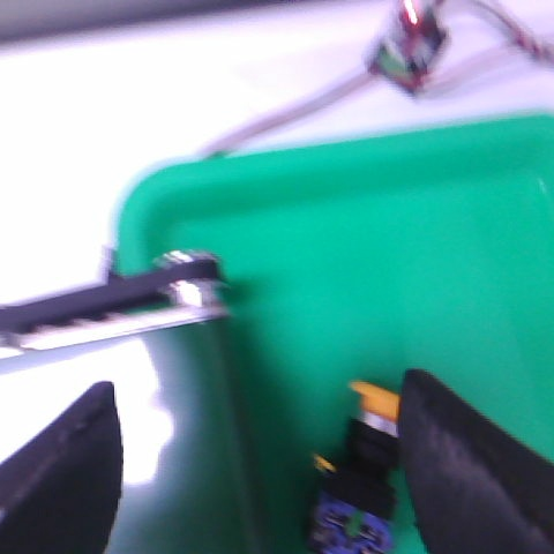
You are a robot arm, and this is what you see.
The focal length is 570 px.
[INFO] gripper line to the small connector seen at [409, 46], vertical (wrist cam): up by 7.2 cm
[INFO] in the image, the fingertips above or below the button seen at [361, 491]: above
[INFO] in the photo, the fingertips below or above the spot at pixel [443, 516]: above
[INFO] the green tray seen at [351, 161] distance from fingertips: 20.1 cm
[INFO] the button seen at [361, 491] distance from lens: 25.5 cm
